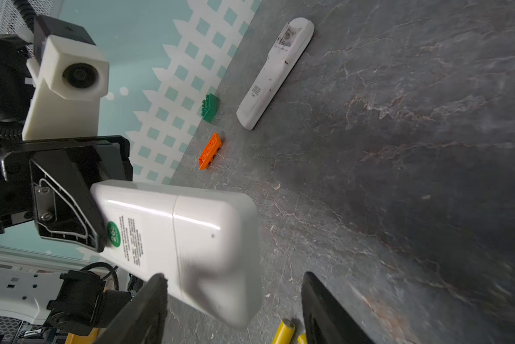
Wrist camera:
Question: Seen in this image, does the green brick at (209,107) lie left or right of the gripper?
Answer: left

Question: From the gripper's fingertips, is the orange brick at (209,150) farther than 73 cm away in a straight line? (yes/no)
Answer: no

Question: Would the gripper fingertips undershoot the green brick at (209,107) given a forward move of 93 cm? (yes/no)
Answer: no

